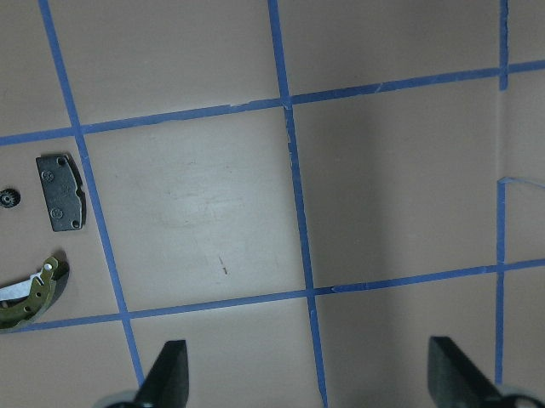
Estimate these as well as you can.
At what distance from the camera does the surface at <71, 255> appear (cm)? 48.6 cm
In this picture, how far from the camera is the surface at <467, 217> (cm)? 47.7 cm
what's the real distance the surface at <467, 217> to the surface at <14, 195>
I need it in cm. 53.8 cm
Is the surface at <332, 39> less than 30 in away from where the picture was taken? yes
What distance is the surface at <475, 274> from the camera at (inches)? 19.5 in
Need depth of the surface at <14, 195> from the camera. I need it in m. 0.463 m
